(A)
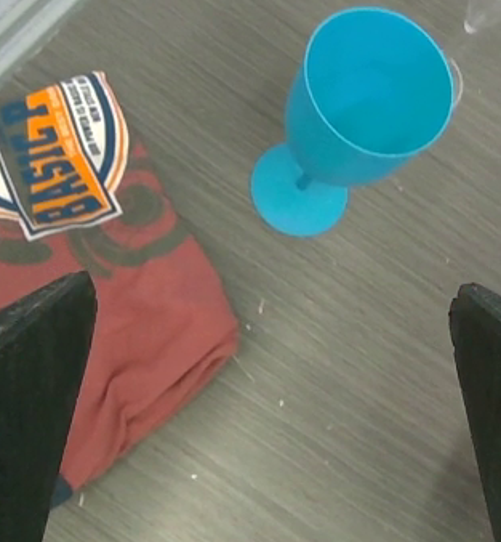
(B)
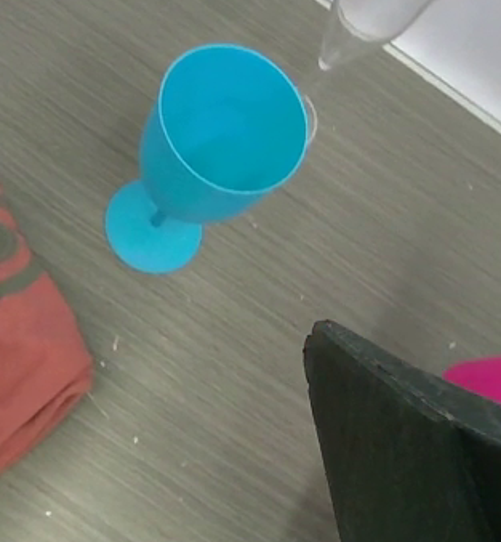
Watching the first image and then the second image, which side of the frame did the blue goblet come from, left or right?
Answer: right
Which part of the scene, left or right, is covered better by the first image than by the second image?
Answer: left
